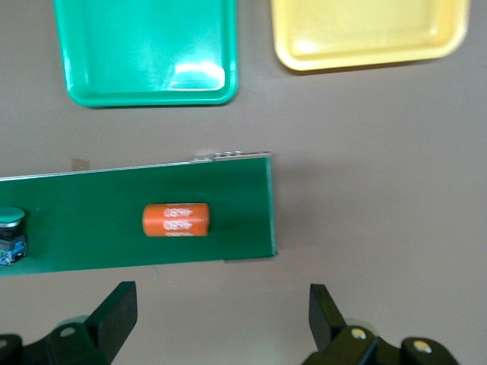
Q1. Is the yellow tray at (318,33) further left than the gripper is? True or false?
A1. False.

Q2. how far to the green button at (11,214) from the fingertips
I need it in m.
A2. 0.415 metres in a straight line.

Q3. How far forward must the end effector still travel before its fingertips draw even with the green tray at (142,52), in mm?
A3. 308 millimetres forward.

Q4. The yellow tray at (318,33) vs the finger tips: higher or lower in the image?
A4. The yellow tray at (318,33) is higher in the image.

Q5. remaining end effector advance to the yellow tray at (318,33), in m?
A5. 0.300 metres in the pointing direction.

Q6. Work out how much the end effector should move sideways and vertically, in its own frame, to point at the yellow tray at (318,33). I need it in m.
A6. Go 0.122 metres right and 0.250 metres up.

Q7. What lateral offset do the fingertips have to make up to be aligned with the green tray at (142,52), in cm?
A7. 14.2 centimetres left, roughly.

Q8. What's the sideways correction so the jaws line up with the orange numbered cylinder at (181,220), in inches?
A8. Close to 2.8 inches left.

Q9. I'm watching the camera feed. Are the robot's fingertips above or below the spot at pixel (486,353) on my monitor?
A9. The robot's fingertips appear above the spot at pixel (486,353) in the image.

